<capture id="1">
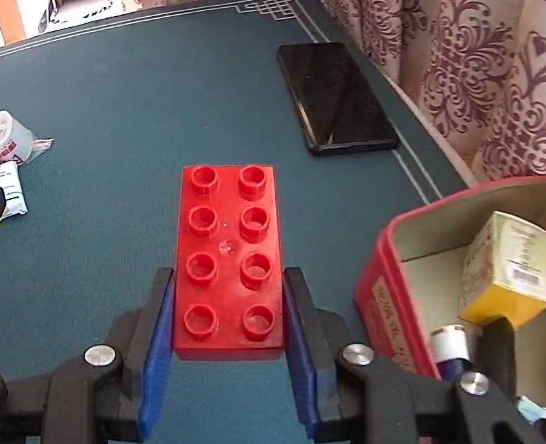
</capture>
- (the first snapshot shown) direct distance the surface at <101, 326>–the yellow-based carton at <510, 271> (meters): 0.237
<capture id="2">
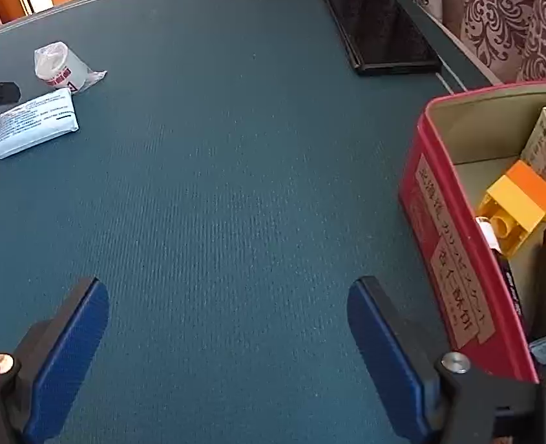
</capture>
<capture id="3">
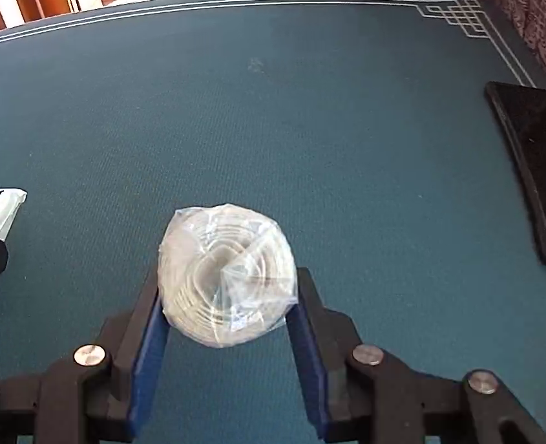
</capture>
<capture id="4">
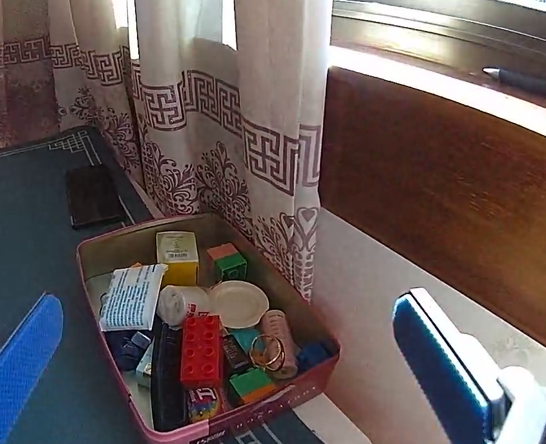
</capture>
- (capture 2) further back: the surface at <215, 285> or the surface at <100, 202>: surface at <100, 202>
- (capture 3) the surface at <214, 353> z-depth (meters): 0.190
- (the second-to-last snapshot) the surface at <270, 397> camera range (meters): 0.179
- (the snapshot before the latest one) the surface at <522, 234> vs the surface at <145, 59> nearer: surface at <522, 234>
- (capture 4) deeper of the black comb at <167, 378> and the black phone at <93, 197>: black phone
